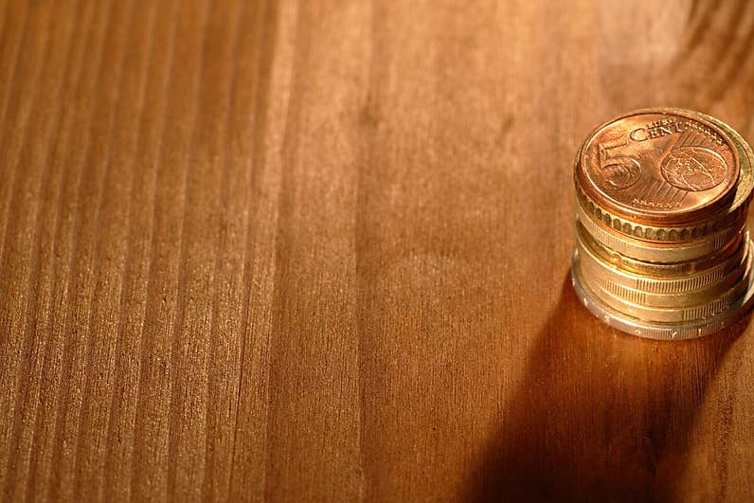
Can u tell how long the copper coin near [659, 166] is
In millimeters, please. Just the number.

21

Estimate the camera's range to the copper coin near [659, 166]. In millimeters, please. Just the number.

240

